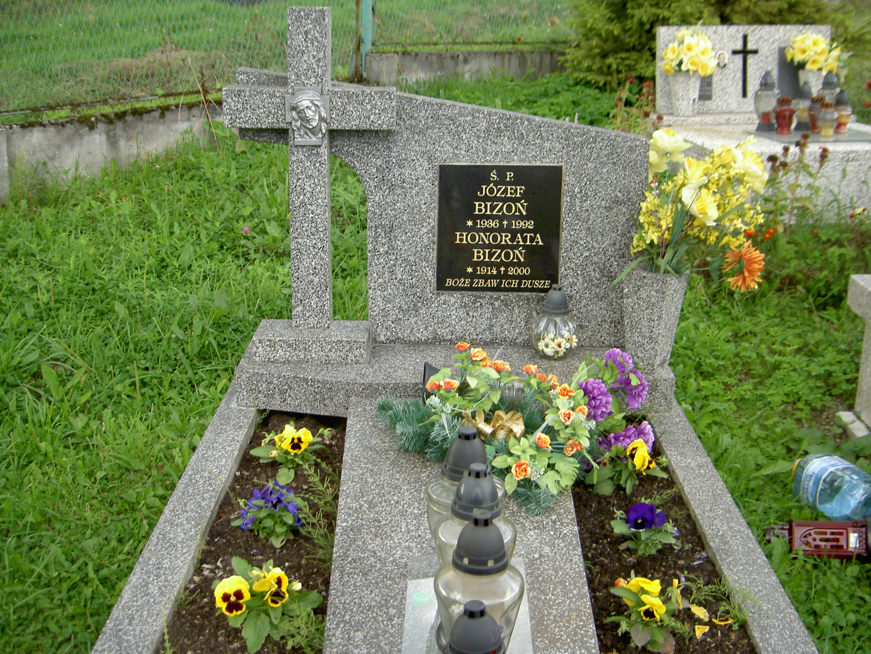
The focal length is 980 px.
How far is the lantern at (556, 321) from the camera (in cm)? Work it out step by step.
Edge pixels: (553, 284), (563, 358)
True span ≈ 20.8 cm
Span in pixels = sqrt((563 - 553)^2 + (358 - 284)^2) = 75 px
Distance from the camera = focal length * true span / span in pixels = 980 * 20.8 / 75 = 271.8 cm
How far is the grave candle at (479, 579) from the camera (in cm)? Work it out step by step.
Edge pixels: (486, 510), (442, 650)
True span ≈ 21.1 cm
Span in pixels = sqrt((486 - 442)^2 + (650 - 510)^2) = 147 px
Distance from the camera = focal length * true span / span in pixels = 980 * 21.1 / 147 = 140.7 cm
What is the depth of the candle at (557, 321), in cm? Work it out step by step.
Edge pixels: (553, 284), (562, 358)
True span ≈ 20.8 cm
Span in pixels = sqrt((562 - 553)^2 + (358 - 284)^2) = 75 px
Distance from the camera = focal length * true span / span in pixels = 980 * 20.8 / 75 = 271.8 cm
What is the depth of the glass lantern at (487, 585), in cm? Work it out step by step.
Edge pixels: (484, 509), (443, 650)
True span ≈ 21.1 cm
Span in pixels = sqrt((484 - 443)^2 + (650 - 509)^2) = 147 px
Distance from the camera = focal length * true span / span in pixels = 980 * 21.1 / 147 = 140.7 cm
